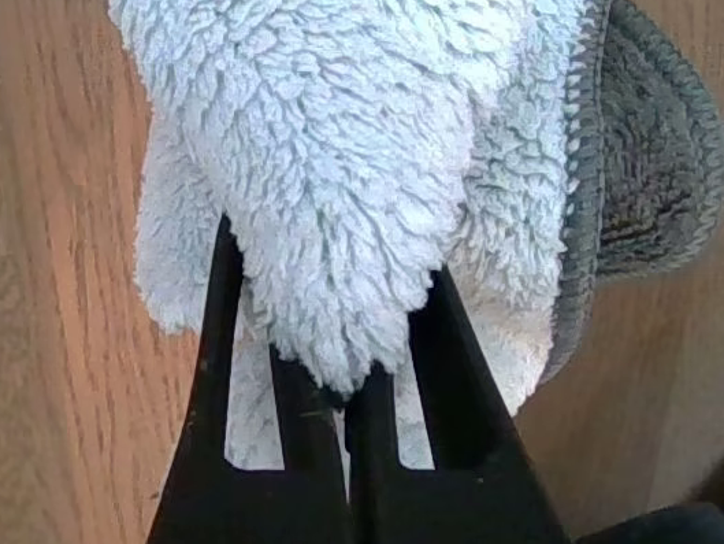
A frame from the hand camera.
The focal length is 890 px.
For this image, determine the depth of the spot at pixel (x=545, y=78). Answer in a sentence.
The spot at pixel (x=545, y=78) is at a depth of 120 mm.

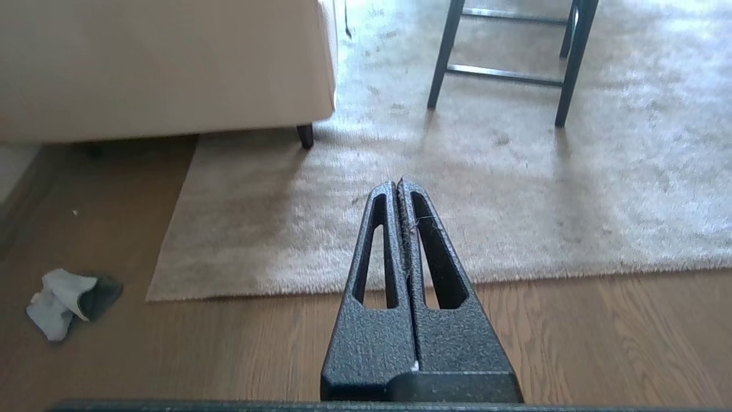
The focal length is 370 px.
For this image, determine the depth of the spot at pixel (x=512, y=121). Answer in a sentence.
The spot at pixel (x=512, y=121) is at a depth of 1067 mm.

